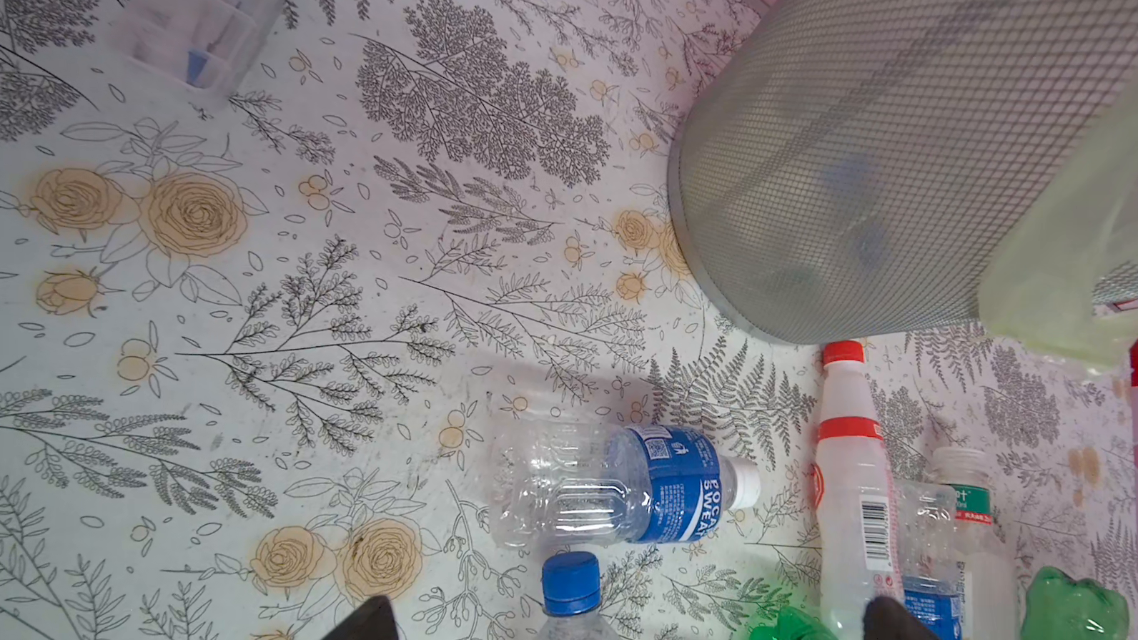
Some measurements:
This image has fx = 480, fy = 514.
Input: Which side of the blue-labelled bottle @ (575,459), right or left from the camera's view, is nearer to the green bottle @ (1076,623) for a hand to reach in?
Output: Right.
Input: Which direction, right or left in the image, do you nudge the blue-labelled bottle @ (575,459) to move it farther from the green bottle @ (1076,623)?
Output: Left.
